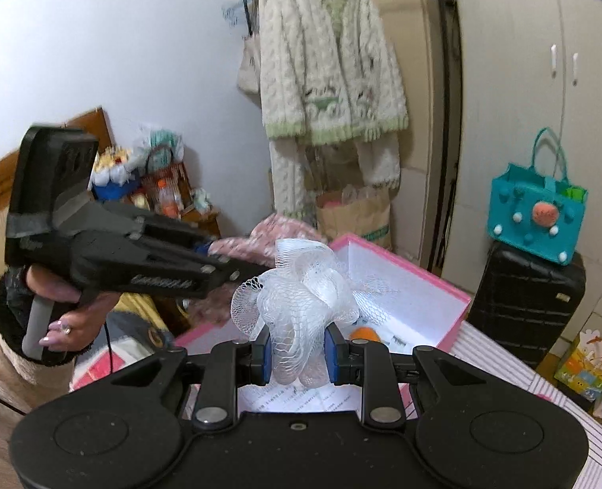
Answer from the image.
Operator: Estimate depth: the spot at pixel x=448, y=454. Give it in inches. Return JSON.
Robot: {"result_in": 1.6}
Operator: which is nearer, the spot at pixel x=126, y=389 or the spot at pixel x=104, y=347
Return JSON.
Robot: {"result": "spot at pixel x=126, y=389"}
Operator: i need the depth for the spot at pixel x=58, y=206
Give it in inches. Return JSON.
Robot: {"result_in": 5.0}
Operator: Which one is closer to the lens, the spot at pixel x=492, y=401 or the spot at pixel x=130, y=84, in this image? Return JSON.
Robot: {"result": "spot at pixel x=492, y=401"}
Operator: Work out how far the spot at pixel x=219, y=55 is from the camera's viewpoint. Give it in inches. Return JSON.
Robot: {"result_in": 44.6}
Operator: What's the distance between the spot at pixel x=219, y=55 and the spot at pixel x=104, y=347? Give it in inches. Return JSON.
Robot: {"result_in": 50.2}
Operator: Estimate the real-world distance between the spot at pixel x=492, y=401 and the spot at pixel x=58, y=206. Give it in inches. Return JSON.
Robot: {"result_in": 8.4}
